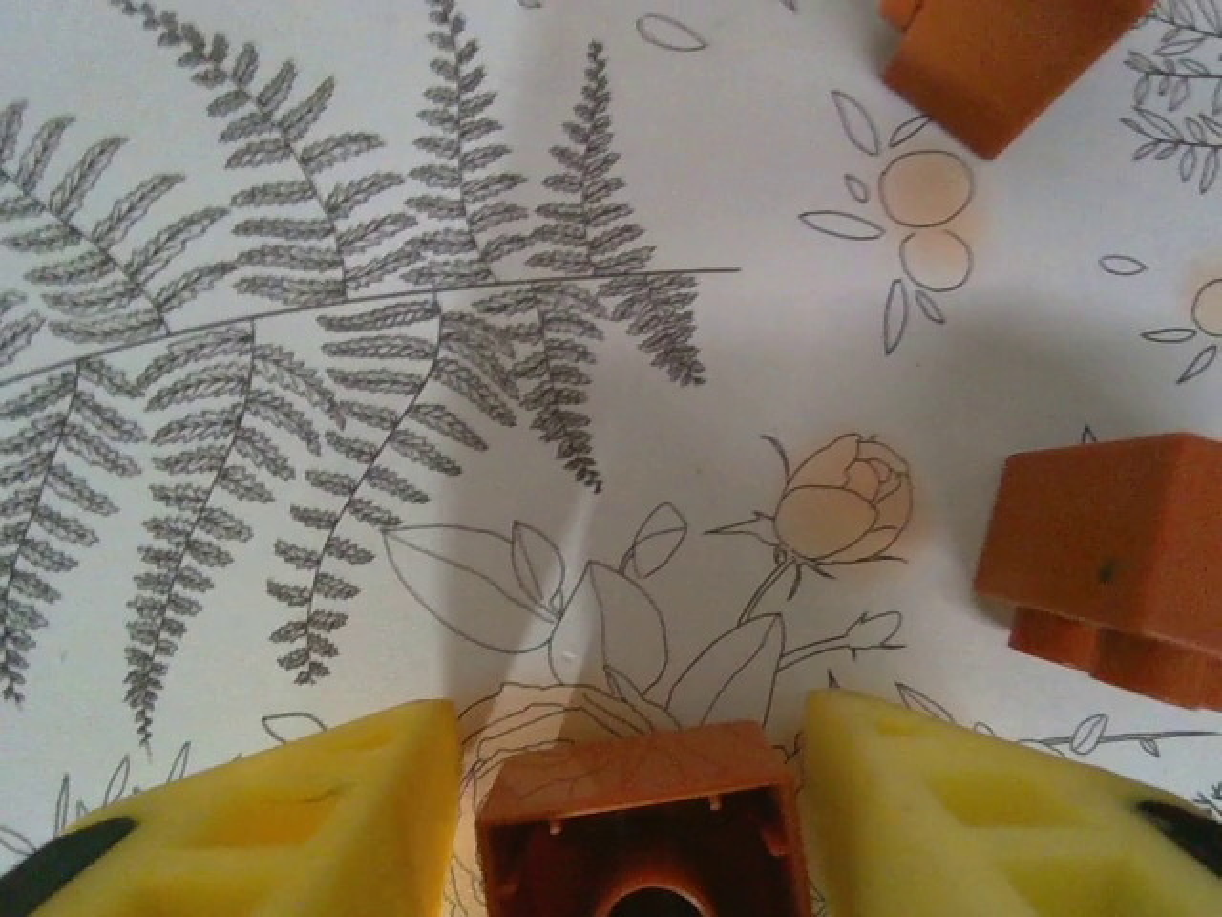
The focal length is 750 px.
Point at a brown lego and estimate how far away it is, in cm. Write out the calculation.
Pixel: (1104, 530)
Edges: (1098, 444), (1098, 679)
Size in pixels = 679 − 444 = 235 px
True size ≈ 2.5 cm
Depth = focal length × true size / size in pixels = 750 × 2.5 / 235 = 8.0 cm
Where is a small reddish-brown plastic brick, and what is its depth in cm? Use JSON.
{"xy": [982, 65], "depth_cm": 8.8}
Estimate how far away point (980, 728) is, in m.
0.096
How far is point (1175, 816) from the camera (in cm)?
6.1
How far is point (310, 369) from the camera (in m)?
0.100
